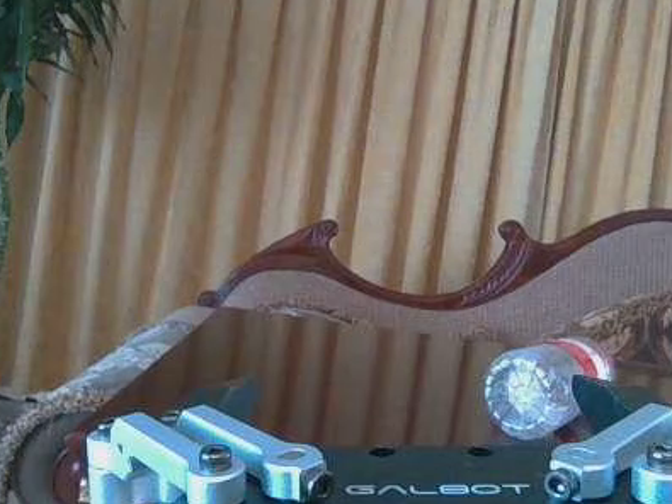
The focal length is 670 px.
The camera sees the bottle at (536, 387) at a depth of 46.8 cm.
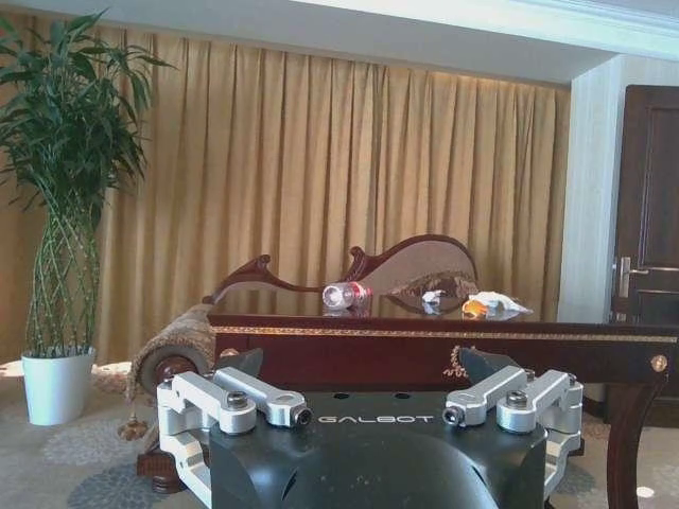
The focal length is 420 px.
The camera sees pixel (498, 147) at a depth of 336.3 cm.
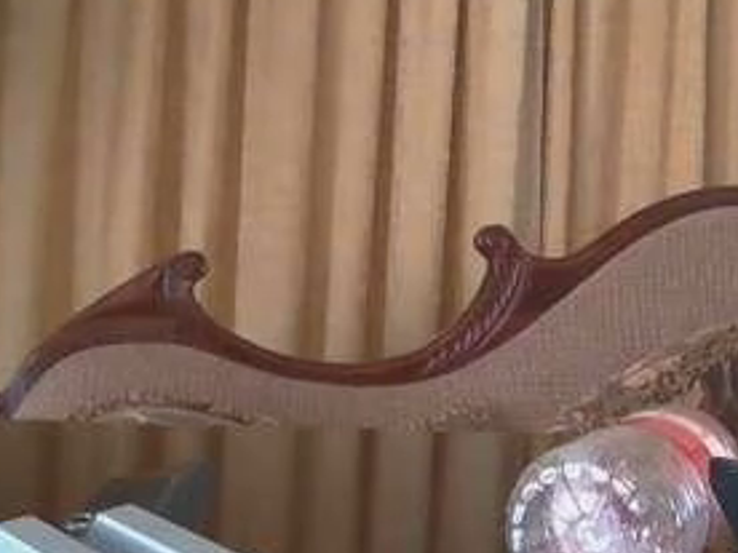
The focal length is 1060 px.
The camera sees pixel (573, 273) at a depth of 196.2 cm.
